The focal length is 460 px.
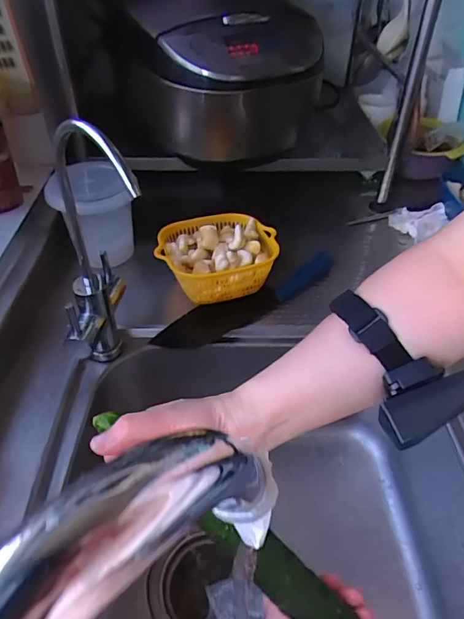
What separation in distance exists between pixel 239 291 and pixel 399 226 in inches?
13.21

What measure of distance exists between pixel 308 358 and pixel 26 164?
24.82 inches

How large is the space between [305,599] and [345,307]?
223 millimetres

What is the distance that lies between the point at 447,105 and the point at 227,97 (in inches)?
21.99

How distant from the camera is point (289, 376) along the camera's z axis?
0.35 m

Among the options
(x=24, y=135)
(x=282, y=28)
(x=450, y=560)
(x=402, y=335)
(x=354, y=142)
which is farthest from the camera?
(x=354, y=142)

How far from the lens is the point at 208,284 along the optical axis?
21.70 inches

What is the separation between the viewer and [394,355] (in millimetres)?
328

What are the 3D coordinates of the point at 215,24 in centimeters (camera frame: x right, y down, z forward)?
(-2.2, -38.1, 61.2)

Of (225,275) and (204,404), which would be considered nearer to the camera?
(204,404)

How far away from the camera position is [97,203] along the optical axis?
0.58 meters

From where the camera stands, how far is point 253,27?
616 millimetres

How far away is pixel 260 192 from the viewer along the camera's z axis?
846mm

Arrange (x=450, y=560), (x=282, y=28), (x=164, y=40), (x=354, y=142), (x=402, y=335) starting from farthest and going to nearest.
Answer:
(x=354, y=142) → (x=282, y=28) → (x=164, y=40) → (x=450, y=560) → (x=402, y=335)

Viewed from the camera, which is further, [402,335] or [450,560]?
[450,560]

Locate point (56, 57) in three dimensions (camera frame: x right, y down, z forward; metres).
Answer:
(-0.233, -0.333, 0.605)

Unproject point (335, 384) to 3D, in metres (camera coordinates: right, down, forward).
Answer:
(0.077, 0.056, 0.342)

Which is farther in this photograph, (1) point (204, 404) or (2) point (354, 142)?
(2) point (354, 142)

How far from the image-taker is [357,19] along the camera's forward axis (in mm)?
938

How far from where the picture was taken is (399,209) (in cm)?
78.9

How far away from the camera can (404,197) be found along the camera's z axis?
2.905ft

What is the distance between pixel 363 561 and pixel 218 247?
0.42m

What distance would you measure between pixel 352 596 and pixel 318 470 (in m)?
0.29
